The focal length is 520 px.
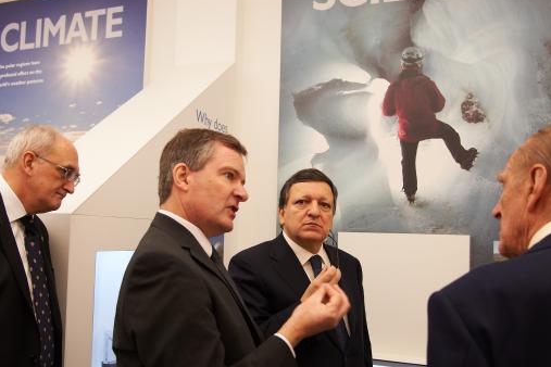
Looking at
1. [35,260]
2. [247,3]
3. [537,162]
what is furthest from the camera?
[247,3]

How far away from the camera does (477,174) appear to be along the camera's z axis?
3240mm

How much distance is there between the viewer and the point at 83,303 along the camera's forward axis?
2.02m

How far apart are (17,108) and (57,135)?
3130 millimetres

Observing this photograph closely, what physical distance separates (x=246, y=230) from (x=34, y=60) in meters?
2.61

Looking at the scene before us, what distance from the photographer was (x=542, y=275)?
0.94 metres

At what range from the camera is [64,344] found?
6.29ft

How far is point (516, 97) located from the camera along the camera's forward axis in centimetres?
322

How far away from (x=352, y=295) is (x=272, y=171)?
173 cm

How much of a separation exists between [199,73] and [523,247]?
291cm

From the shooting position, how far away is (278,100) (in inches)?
148

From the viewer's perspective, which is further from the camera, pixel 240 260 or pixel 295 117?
pixel 295 117

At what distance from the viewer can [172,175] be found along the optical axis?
1486 mm

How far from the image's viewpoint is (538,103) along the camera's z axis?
3167 mm

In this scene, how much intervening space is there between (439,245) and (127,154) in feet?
6.28

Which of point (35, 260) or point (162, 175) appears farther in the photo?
point (35, 260)

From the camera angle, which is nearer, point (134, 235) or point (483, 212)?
point (134, 235)

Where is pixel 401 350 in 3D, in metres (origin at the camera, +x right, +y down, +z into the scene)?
(0.78, 1.03, 3.22)

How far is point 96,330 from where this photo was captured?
2.11 meters

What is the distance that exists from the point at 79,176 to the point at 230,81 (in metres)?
1.76

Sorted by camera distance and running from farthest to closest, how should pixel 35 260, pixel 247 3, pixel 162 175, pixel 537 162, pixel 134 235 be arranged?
pixel 247 3 → pixel 134 235 → pixel 35 260 → pixel 162 175 → pixel 537 162

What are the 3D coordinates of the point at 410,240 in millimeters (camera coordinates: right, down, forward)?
(831, 353, 3228)

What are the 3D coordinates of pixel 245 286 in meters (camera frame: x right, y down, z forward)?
(-0.12, 0.40, 1.99)
